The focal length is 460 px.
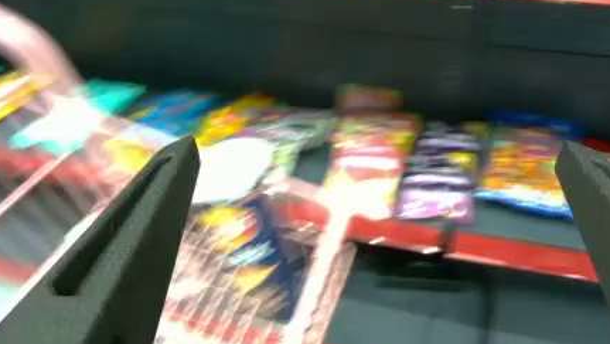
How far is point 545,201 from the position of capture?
2.258ft

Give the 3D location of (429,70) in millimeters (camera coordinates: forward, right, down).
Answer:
(860, 240, -194)

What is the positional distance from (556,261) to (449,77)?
384 mm

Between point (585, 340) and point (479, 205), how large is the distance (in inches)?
20.19

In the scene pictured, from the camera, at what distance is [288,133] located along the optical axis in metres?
0.853

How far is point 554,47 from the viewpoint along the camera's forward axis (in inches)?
29.82

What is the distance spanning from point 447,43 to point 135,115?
63.3 cm

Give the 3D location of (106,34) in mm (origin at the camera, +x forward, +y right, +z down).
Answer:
(1043, -426, -298)

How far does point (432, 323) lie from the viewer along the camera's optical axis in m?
1.011

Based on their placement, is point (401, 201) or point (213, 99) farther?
point (213, 99)

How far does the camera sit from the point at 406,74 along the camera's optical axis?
0.880 meters

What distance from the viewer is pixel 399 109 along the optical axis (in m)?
0.938

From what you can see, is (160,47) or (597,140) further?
(160,47)

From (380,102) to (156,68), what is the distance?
0.511 m

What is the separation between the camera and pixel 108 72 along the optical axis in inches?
44.00

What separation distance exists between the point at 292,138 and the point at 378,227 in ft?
0.757

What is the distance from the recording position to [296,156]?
33.97 inches

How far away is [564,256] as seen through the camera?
2.183 ft

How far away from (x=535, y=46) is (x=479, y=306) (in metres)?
0.591

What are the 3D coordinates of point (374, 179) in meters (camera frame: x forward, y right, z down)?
(0.768, 0.119, 0.013)

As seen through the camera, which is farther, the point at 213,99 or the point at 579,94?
the point at 213,99
